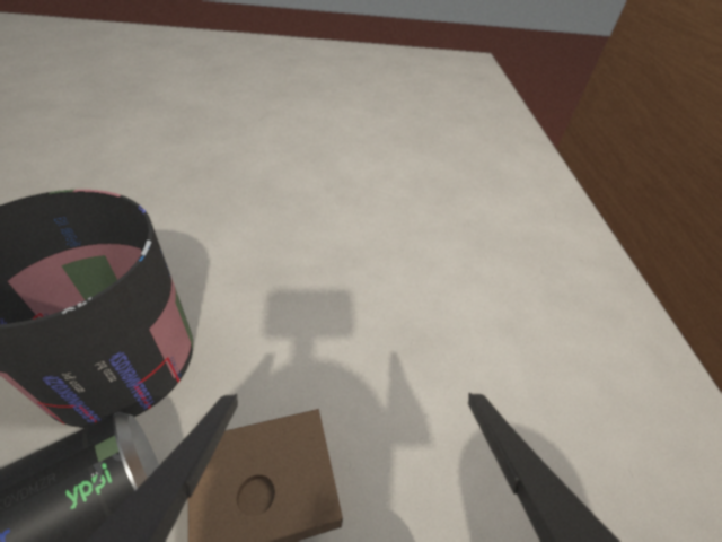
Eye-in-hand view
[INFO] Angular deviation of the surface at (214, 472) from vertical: 90 deg
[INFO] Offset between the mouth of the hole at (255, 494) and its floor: 0.7 centimeters
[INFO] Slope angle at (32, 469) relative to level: 19 deg
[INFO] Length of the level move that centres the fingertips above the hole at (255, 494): 4.1 centimeters
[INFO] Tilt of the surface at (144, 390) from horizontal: 89 deg
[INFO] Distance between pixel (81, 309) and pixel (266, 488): 11.9 centimeters
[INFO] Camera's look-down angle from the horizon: 46 deg
